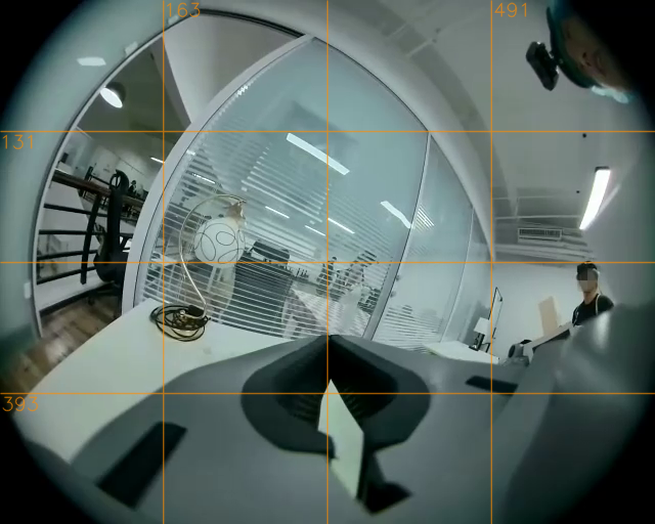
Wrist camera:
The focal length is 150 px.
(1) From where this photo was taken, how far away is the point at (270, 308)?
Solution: Roughly 529 mm
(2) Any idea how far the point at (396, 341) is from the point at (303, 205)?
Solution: Roughly 928 mm
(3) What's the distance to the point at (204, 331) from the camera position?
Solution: Roughly 346 mm
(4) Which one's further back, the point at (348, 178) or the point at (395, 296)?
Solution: The point at (395, 296)
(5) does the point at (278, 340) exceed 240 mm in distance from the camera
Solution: Yes
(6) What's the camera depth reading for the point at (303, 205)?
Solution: Roughly 542 mm
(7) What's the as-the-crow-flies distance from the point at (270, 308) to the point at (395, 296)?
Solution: Roughly 631 mm
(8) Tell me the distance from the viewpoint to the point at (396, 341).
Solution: Roughly 854 mm
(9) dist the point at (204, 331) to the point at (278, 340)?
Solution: Roughly 257 mm
